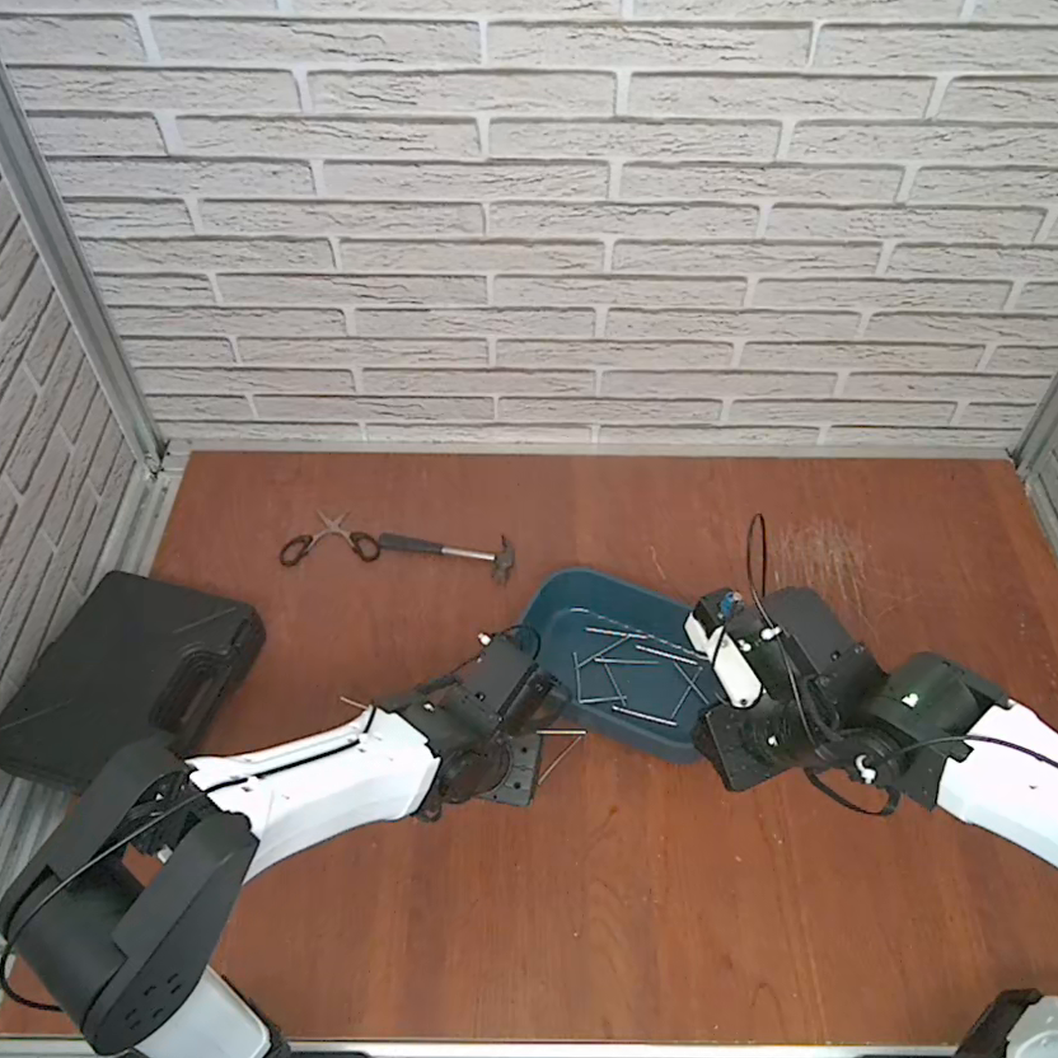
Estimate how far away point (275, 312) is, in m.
1.11
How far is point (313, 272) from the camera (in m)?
1.07
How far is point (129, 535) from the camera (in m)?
1.19
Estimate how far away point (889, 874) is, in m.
0.88
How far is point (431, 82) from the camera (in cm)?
89.4
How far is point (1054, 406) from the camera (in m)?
1.18
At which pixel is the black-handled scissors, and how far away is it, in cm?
(295, 551), 112.0 cm
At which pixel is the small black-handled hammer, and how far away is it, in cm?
(502, 560), 110.3 cm
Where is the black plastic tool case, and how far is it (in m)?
(136, 651), 0.965 m
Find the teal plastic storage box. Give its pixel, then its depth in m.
(631, 663), 1.022 m
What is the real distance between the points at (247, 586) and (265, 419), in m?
0.26
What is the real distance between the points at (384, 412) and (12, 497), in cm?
45.3
